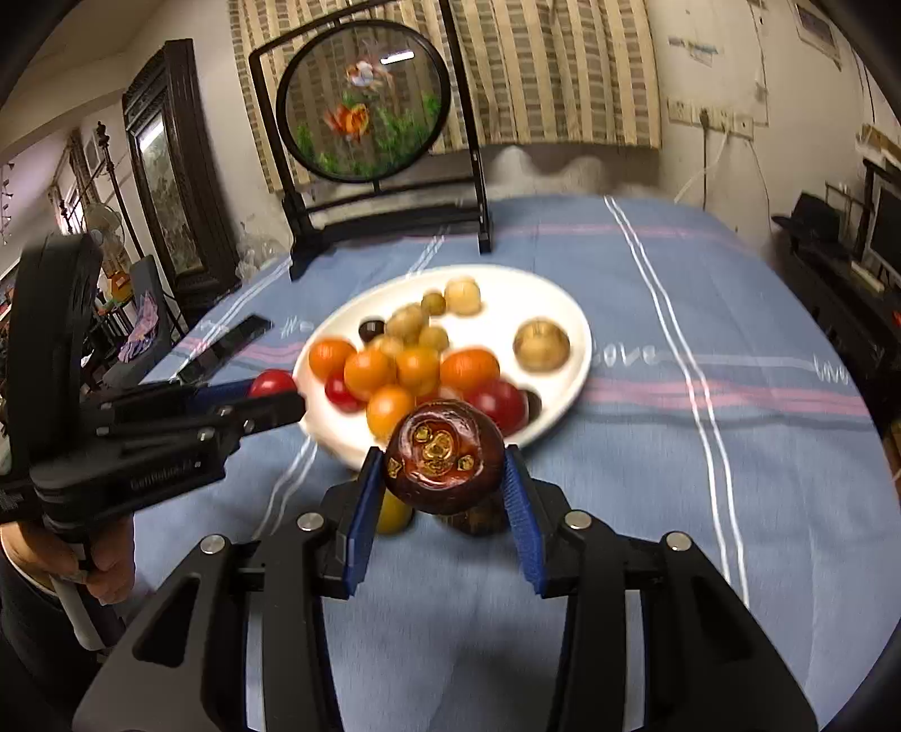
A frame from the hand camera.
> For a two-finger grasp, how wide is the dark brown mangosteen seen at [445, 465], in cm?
4.0 centimeters
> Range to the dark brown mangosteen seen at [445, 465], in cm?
10.7 centimeters
